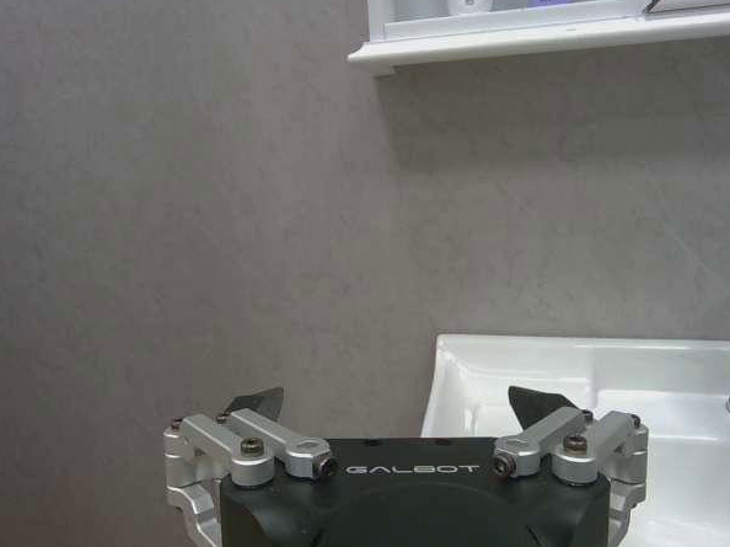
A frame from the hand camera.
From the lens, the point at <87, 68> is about 730 millimeters away.
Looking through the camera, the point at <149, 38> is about 695 millimeters away.
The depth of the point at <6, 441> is 1018 millimeters.
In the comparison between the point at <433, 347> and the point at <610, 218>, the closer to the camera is the point at <610, 218>.
